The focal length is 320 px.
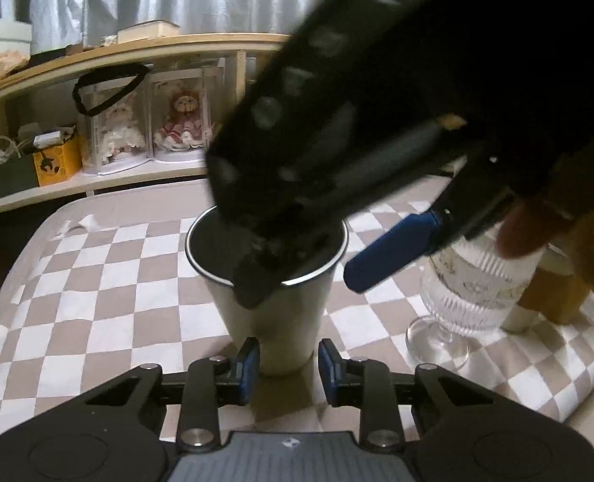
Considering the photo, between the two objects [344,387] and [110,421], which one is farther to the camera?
[344,387]

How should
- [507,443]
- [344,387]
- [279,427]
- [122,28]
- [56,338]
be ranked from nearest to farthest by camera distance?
[507,443]
[344,387]
[279,427]
[56,338]
[122,28]

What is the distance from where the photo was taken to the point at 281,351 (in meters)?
0.173

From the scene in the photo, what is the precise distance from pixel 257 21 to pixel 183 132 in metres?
0.443

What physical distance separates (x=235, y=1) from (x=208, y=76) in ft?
1.206

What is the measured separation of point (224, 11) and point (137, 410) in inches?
38.77

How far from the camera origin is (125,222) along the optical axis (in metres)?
0.441

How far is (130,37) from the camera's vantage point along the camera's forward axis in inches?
18.66

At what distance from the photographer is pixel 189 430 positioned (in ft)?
0.194

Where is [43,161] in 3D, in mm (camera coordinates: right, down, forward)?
(-583, -201, 542)

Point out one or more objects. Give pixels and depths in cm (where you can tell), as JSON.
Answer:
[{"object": "cream metal cup", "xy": [287, 314], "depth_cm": 14.9}, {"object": "ribbed stemmed glass", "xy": [460, 297]}, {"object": "amber cup", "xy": [558, 297]}, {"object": "checkered cloth", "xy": [92, 302], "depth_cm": 23.6}]

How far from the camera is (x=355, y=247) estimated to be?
34.0 centimetres

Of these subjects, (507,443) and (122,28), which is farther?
(122,28)

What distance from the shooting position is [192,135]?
2.147 ft

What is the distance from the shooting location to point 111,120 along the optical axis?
1.888 ft

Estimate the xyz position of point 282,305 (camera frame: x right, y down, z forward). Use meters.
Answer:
(-0.007, 0.029, 0.141)

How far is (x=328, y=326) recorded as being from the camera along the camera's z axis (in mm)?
243

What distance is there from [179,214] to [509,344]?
460 mm
